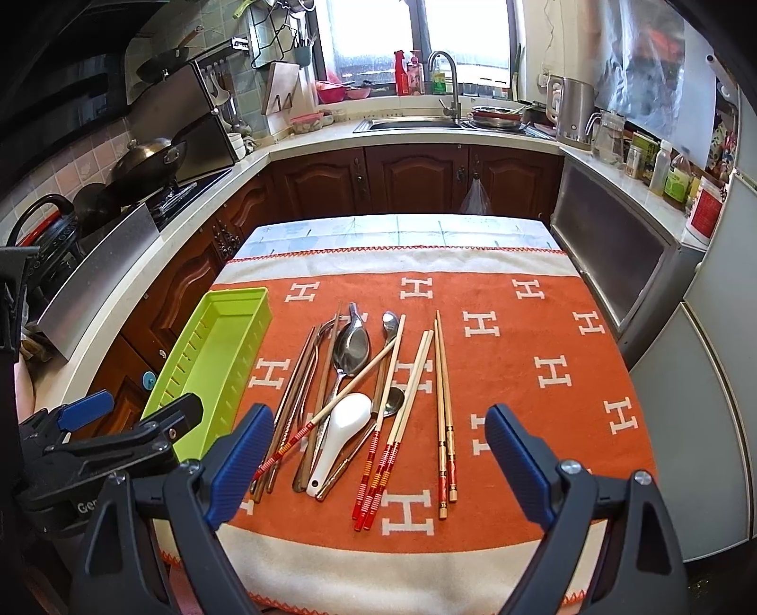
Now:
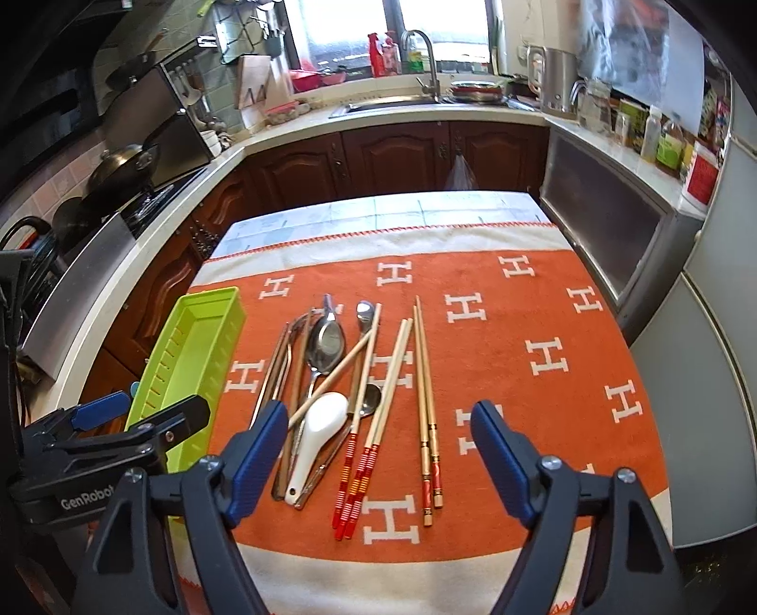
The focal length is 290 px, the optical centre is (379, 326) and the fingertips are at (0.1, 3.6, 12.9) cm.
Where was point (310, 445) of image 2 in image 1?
[334, 441]
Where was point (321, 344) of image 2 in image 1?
[348, 348]
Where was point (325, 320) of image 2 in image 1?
[352, 326]
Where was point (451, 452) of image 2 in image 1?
[465, 452]
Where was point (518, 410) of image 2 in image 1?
[526, 418]
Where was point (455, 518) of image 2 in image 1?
[467, 512]
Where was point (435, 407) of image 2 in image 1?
[452, 411]
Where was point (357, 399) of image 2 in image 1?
[382, 400]
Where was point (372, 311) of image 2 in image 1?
[396, 322]
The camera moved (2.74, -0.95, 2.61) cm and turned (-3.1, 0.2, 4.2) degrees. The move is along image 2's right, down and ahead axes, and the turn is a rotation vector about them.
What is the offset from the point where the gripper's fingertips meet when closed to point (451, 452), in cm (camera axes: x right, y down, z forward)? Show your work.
In image 1: (465, 452)
Lens distortion: too large to triangulate
Depth ≈ 23.7 cm
Right of the camera ≈ 6.5 cm
Down from the camera ≈ 11.4 cm
From the fingertips = (right, down, depth) − fingertips = (6.5, 11.4, 23.7) − (0.1, 3.6, 12.9) = (6.4, 7.8, 10.8) cm
Between the fingers? no
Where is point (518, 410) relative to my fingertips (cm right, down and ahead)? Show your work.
In image 1: (526, 418)
Lens distortion: too large to triangulate
Depth ≈ 25.0 cm
Right of the camera ≈ 13.5 cm
Down from the camera ≈ 8.2 cm
From the fingertips = (right, down, depth) − fingertips = (13.5, 8.2, 25.0) − (0.1, 3.6, 12.9) = (13.4, 4.6, 12.1) cm
Between the fingers? no
